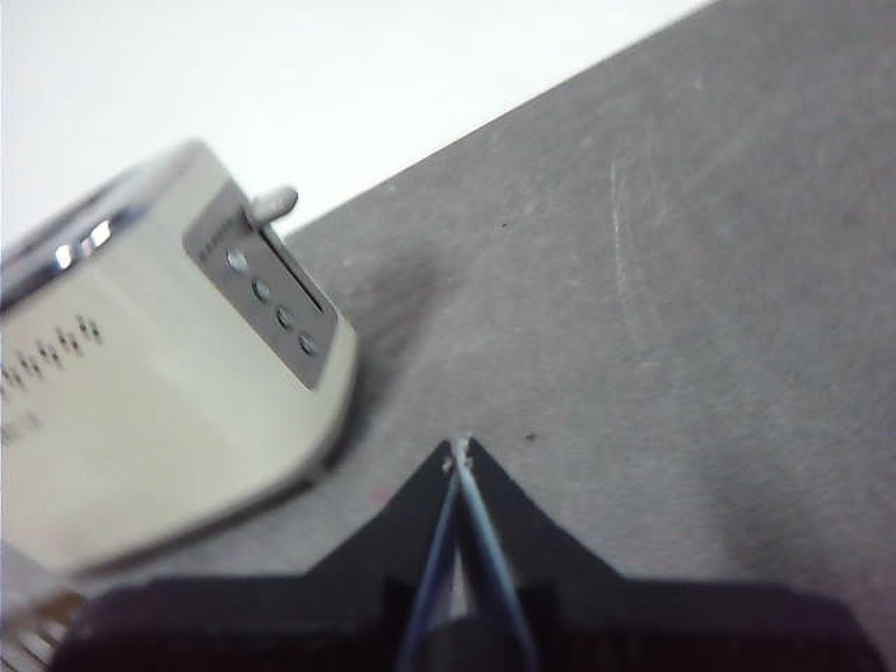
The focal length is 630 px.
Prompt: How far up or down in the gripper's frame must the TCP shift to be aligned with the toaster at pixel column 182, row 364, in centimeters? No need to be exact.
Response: Shift 6 cm down.

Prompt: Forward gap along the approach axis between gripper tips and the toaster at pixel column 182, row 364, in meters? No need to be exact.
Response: 0.19 m ahead.

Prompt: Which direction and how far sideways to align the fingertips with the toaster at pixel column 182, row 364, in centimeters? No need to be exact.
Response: That's 14 cm left.

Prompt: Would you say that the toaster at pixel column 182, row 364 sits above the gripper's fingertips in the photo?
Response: Yes.

